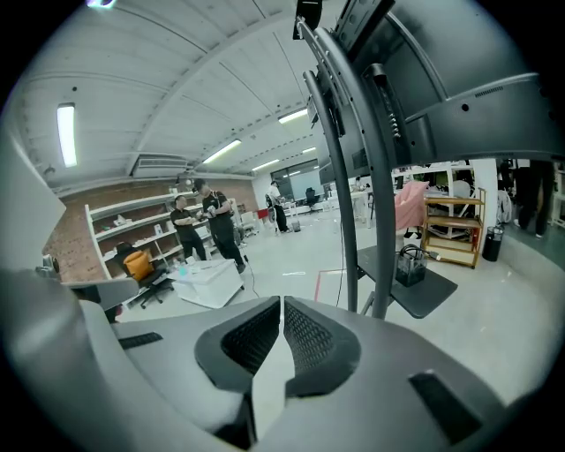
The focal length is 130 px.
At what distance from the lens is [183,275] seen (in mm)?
1401

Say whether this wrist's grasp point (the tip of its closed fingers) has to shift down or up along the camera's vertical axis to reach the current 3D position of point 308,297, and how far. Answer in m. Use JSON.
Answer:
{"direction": "down", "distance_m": 0.613}

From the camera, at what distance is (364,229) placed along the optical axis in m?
2.569

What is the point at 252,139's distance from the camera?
326.9cm

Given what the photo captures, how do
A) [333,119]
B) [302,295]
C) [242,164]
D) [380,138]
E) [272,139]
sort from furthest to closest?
[242,164]
[272,139]
[302,295]
[333,119]
[380,138]

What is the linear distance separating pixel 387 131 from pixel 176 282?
2.336 m

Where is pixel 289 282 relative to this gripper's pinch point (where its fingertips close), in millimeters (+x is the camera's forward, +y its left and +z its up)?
(1493, -83, -576)

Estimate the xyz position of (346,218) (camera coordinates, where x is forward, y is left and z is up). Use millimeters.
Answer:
(485, -245, 50)

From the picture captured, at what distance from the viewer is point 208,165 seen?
3.986 meters

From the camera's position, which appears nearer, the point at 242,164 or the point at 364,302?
the point at 364,302

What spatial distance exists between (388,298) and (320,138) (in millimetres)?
914

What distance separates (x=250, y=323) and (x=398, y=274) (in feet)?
1.735

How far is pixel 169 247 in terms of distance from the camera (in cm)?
275.0

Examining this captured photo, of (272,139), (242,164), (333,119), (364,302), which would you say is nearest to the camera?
(333,119)

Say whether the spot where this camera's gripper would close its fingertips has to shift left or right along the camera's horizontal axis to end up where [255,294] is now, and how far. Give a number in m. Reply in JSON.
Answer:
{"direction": "left", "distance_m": 0.322}

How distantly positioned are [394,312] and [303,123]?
4.229 metres

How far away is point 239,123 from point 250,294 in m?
3.290

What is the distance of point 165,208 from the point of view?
2838 millimetres

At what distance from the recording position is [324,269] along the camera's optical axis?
5.433 feet

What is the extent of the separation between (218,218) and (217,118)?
6.568 feet

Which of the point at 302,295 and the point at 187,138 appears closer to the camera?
the point at 302,295

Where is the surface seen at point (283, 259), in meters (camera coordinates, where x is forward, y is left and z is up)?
(2.244, -0.014, -0.487)

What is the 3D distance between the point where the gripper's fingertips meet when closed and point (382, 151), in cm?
34.9

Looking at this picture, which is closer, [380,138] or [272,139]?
[380,138]

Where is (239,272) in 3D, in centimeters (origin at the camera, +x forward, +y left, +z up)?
(211.5, 72.0, -68.1)

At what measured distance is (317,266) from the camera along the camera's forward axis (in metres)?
1.785

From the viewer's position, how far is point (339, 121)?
0.432 metres
